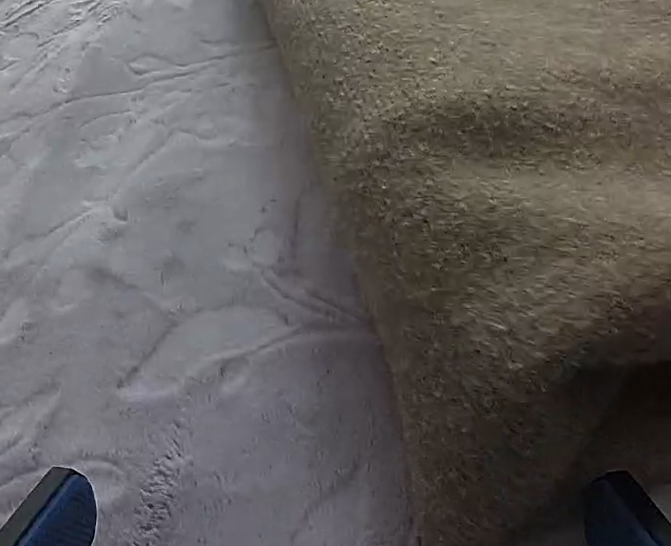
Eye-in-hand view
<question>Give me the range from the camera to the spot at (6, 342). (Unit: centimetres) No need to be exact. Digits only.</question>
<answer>15</answer>
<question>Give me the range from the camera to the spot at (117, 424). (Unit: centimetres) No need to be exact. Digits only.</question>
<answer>14</answer>
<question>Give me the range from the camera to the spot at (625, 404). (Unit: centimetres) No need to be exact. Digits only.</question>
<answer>12</answer>
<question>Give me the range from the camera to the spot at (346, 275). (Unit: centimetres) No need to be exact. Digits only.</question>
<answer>15</answer>
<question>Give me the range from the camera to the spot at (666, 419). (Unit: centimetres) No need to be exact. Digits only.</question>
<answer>12</answer>
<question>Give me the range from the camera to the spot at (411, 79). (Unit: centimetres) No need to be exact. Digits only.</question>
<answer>15</answer>
